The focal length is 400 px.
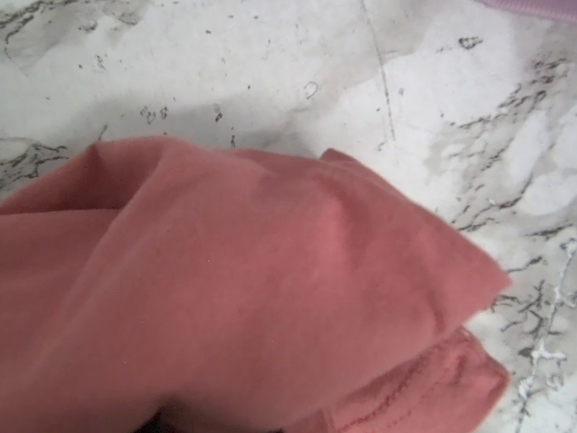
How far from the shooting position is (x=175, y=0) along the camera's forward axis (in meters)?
0.143

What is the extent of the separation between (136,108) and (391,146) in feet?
0.306

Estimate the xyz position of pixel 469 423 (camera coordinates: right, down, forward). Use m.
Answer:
(0.053, 0.059, 0.142)

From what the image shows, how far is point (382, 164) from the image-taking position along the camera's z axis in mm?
155

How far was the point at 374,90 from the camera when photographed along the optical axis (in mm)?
157

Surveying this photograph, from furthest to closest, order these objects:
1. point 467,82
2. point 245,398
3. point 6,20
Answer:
1. point 467,82
2. point 6,20
3. point 245,398

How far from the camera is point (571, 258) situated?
168 millimetres

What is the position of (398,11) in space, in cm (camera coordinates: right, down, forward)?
(4.0, -7.4, 16.3)

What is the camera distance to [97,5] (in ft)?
0.445

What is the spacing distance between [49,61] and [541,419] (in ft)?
0.674

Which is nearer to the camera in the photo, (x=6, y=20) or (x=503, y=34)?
(x=6, y=20)

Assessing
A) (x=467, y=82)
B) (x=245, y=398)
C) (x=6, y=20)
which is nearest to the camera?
(x=245, y=398)

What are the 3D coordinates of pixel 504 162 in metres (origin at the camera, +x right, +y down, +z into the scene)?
(0.075, -0.019, 0.166)

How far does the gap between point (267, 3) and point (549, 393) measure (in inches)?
6.31

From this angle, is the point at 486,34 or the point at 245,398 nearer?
the point at 245,398

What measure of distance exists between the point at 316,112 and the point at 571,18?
0.320 feet

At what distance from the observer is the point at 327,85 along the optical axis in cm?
15.3

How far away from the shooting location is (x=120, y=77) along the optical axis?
0.443ft

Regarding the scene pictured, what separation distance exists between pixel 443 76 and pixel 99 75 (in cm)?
12.8

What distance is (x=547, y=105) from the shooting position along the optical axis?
173 mm

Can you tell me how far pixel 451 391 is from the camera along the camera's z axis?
13.7 cm

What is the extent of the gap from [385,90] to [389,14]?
0.029 metres

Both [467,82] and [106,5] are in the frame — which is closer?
[106,5]
